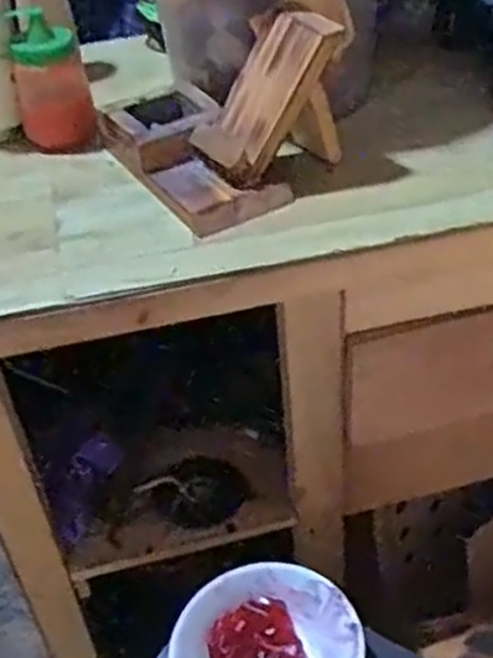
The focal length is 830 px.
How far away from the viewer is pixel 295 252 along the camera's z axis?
67.8 centimetres

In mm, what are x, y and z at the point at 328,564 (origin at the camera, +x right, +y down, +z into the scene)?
(91, 260, 919)

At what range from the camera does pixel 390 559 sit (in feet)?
3.296

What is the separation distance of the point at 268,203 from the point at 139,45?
0.417 m

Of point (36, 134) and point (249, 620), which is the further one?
point (36, 134)

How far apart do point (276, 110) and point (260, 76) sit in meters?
0.048

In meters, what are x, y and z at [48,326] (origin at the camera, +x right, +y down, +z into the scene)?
(-0.157, -0.002, 0.672)

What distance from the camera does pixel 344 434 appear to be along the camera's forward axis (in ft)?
2.644

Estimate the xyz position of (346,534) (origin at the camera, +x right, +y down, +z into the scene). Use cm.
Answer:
(10.9, 22.5, 91.1)

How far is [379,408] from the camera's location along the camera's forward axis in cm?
79.4

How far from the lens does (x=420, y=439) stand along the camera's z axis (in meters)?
0.842

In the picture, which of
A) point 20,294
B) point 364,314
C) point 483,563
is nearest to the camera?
point 20,294

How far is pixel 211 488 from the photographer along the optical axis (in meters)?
0.894

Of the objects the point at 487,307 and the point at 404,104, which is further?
the point at 404,104

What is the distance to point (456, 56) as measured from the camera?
0.903m

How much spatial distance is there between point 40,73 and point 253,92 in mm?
221

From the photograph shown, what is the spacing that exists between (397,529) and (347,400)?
0.953 ft

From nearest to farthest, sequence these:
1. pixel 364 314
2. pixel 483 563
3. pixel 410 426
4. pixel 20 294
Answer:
pixel 20 294, pixel 364 314, pixel 410 426, pixel 483 563

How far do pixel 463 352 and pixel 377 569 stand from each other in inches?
13.52

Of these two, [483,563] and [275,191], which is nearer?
[275,191]

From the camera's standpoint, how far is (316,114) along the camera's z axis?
0.741 m

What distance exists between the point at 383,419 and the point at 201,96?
35.5cm

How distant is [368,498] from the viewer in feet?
2.921
